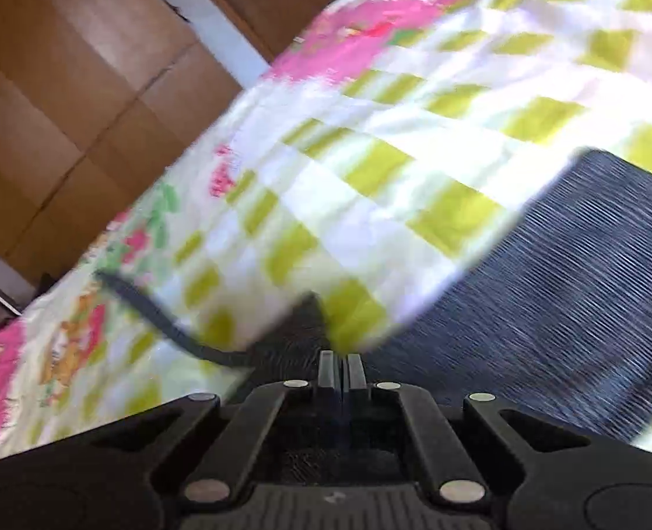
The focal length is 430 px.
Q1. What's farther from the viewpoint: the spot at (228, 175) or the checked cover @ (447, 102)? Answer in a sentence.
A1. Between the spot at (228, 175) and the checked cover @ (447, 102), the object deeper in the scene is the spot at (228, 175).

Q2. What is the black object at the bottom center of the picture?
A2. A robotic gripper

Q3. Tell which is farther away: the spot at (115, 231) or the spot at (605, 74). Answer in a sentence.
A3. Of the two, the spot at (115, 231) and the spot at (605, 74), the farther is the spot at (115, 231).

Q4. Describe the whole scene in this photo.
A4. A black gripper reaches over a white cloth printed with yellow-green checks and pink flowers. A dark, ribbed piece of fabric lies on the cloth, with a thin dark strip extending to the left. Brown floor tiles are visible in the upper left corner.

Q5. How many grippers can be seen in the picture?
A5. One

